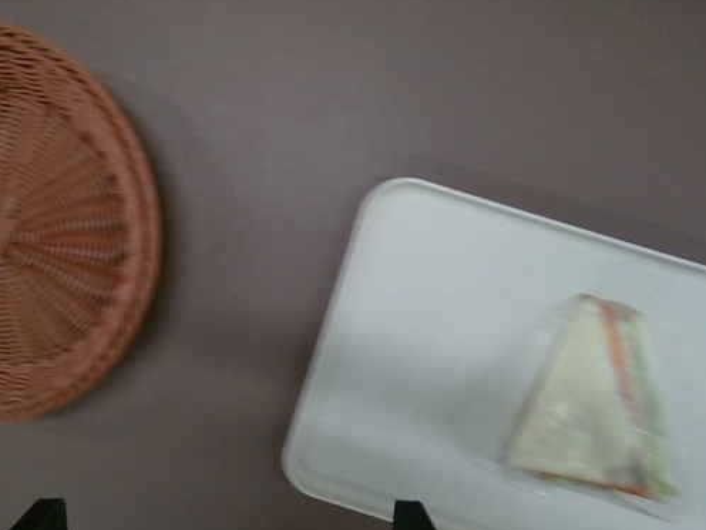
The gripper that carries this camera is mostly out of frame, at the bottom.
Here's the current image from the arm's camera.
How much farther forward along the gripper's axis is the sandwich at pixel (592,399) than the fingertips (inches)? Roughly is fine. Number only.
10

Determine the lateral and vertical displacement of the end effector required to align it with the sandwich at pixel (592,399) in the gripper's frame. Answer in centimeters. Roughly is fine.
26 to the right, 5 down

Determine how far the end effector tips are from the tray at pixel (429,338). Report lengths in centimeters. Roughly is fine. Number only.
30

